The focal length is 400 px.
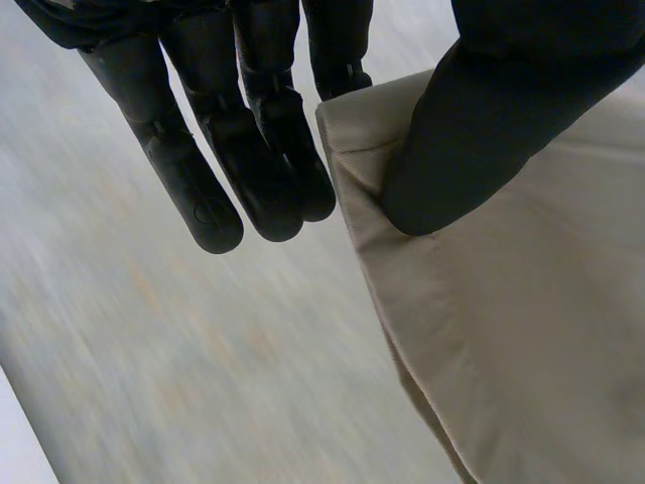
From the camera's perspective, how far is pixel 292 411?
560mm

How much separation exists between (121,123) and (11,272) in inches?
11.93

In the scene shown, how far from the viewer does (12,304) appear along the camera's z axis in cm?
60.4

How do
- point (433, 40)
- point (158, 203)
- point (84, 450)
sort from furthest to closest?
point (433, 40)
point (158, 203)
point (84, 450)

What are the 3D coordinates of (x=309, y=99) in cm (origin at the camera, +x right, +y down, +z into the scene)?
(-2.5, -26.5, 71.6)

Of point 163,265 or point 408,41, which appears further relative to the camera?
point 408,41

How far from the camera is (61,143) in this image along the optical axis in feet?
2.250

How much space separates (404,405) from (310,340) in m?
0.163

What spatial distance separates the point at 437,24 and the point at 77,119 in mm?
700

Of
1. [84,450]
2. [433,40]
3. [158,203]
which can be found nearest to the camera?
[84,450]

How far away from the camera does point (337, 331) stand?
0.594 meters

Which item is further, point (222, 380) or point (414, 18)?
point (414, 18)

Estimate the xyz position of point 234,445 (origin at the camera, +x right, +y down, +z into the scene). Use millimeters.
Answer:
(-124, 278, 547)

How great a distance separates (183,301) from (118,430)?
0.196 metres

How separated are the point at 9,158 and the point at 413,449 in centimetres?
80.6

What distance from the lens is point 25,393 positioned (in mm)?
565

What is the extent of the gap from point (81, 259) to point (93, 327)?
112mm

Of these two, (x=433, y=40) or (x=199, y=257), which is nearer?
(x=199, y=257)

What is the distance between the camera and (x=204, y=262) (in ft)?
2.047

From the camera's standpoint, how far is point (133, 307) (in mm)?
603

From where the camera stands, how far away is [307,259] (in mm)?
627

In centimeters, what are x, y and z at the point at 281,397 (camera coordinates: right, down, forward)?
(-6.0, 21.9, 56.6)

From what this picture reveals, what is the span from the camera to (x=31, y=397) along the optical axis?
1.849 feet
